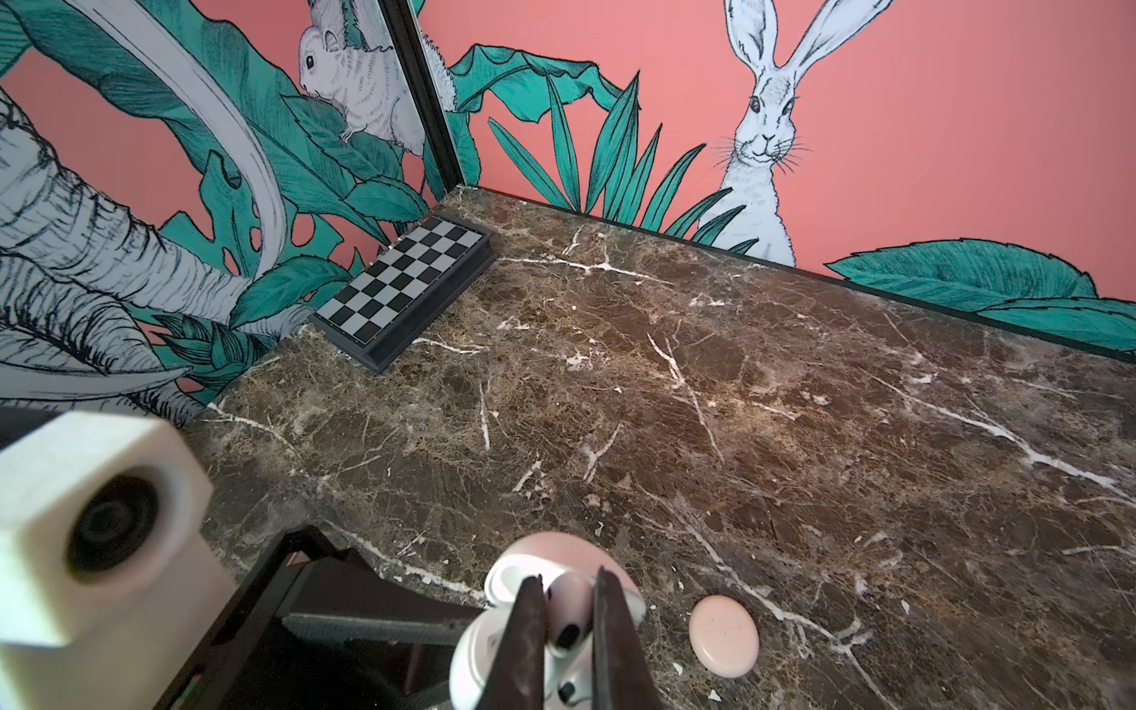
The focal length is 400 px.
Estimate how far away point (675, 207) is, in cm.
59.0
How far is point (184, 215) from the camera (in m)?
0.471
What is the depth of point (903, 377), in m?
0.418
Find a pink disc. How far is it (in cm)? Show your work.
Position in the image: (723, 636)
Endpoints: (695, 652), (753, 620)
Size in pixels = √((753 - 695)² + (652 - 620)²) = 66 px
Physical size ≈ 4.9 cm
Distance from the camera = focal length × physical size / size in pixels = 400 × 4.9 / 66 = 29.7 cm
